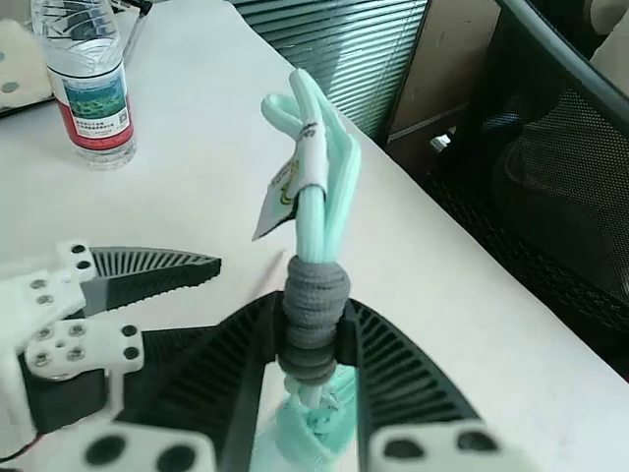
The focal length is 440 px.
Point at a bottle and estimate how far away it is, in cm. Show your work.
Pixel: (77, 33)
Endpoints: (53, 89), (123, 69)
Size in the image = sqrt((123 - 53)^2 + (89 - 69)^2) = 73 px
Physical size ≈ 6.0 cm
Depth = focal length * physical size / size in the image = 440 * 6.0 / 73 = 36.2 cm
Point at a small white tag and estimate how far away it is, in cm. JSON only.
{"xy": [305, 171], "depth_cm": 12.7}
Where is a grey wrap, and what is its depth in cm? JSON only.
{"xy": [317, 287], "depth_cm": 12.5}
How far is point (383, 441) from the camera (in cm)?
7.8
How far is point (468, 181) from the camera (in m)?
0.741
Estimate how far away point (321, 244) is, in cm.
12.7
